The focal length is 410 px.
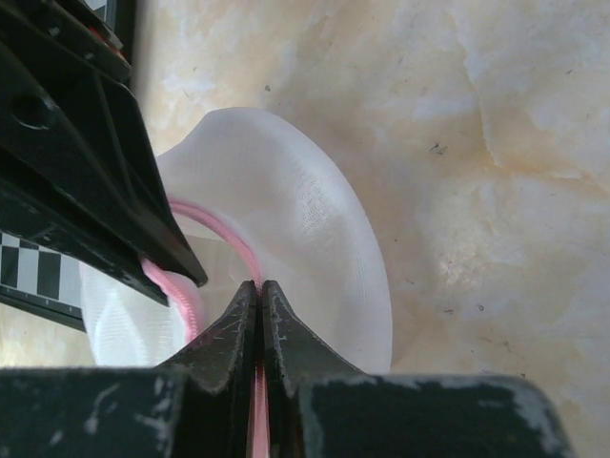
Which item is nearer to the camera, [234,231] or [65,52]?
[65,52]

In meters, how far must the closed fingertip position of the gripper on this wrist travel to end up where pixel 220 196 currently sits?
0.05

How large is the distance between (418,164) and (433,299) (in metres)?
0.06

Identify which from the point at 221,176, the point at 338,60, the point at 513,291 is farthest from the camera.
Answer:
the point at 338,60

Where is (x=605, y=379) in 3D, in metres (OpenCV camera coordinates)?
(0.100, 0.050, 0.144)

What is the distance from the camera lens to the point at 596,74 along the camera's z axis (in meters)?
0.15

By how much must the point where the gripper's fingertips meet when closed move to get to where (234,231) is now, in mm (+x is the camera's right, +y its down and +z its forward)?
(-13, -21, 17)

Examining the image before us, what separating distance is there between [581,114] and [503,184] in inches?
1.33

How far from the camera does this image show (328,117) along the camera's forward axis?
0.674 feet

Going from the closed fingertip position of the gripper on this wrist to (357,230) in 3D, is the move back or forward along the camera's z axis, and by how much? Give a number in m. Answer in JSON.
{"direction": "forward", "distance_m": 0.022}

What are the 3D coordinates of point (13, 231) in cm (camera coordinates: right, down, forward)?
(-8.0, 0.1, 10.7)

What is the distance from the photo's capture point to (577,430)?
0.15m

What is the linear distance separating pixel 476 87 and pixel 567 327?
9.6cm

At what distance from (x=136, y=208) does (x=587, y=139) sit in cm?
15.5

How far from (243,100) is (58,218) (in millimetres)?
148

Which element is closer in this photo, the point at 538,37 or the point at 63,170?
the point at 63,170

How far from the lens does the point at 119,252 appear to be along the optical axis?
0.12 meters

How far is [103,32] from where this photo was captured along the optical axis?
5.36 inches

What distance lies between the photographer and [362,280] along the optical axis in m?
0.17

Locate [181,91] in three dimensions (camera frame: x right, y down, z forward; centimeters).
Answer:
(-8.1, -9.0, 26.3)

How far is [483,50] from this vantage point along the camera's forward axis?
170 millimetres

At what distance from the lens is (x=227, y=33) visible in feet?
0.80

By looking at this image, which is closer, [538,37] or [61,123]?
[61,123]

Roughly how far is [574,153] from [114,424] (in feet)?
0.56

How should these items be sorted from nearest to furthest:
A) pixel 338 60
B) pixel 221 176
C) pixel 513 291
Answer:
pixel 513 291, pixel 221 176, pixel 338 60

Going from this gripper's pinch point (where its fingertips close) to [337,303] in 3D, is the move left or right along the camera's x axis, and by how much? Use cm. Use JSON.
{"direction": "right", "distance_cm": 2.9}

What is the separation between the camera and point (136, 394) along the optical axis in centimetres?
3.1
